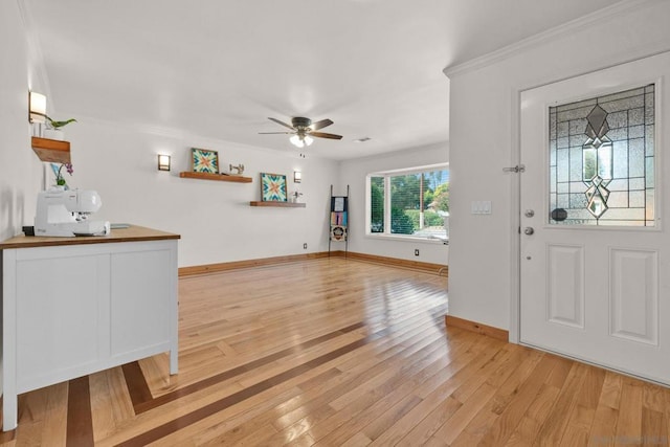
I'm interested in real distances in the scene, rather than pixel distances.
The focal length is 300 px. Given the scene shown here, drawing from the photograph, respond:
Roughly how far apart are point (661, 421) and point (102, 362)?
9.70ft

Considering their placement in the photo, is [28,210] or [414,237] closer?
[28,210]

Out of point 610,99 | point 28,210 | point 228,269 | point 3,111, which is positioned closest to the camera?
point 3,111

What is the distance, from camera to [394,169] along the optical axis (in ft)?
21.3

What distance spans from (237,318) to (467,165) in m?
2.62

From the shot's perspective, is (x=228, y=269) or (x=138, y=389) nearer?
(x=138, y=389)

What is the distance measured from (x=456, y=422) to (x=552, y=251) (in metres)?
1.51

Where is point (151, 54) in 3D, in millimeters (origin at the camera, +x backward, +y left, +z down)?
(-2646, 1608, -1475)

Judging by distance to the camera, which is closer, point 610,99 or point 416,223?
point 610,99

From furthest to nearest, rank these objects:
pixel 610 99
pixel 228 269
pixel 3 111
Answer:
pixel 228 269
pixel 610 99
pixel 3 111

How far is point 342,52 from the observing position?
2.59 metres

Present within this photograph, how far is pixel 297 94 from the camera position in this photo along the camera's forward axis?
3459mm

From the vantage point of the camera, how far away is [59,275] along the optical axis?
1.55 meters

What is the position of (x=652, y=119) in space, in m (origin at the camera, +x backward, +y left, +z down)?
(-1.90, -2.00, -0.65)

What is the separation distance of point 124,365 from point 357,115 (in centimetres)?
369

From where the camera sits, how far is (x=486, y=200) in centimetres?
261

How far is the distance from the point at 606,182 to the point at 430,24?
1655 mm

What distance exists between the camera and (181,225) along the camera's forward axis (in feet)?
17.2

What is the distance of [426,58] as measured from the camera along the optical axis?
8.68ft

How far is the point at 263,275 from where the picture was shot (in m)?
5.11

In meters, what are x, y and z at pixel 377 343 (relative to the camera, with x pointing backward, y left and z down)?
(-2.43, -0.34, 0.97)

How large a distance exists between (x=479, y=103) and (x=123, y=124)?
16.1 ft

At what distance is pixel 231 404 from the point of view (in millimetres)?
1642
